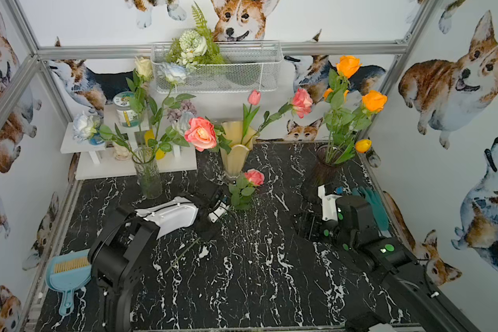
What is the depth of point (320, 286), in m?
0.864
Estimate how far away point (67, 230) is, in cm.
99.7
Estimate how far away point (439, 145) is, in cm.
85.7
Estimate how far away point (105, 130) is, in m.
0.846
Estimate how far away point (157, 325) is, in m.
0.801
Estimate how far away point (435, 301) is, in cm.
47.4
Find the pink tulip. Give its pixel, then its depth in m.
(253, 97), 0.905 m
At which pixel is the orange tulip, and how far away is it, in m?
(362, 146), 0.807 m
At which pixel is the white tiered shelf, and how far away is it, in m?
(127, 145), 0.916 m
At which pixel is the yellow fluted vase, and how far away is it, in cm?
(235, 161), 100.7 cm
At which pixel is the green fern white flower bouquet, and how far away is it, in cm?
(196, 46), 78.9 cm
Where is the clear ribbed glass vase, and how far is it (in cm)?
(151, 184), 101.1 cm
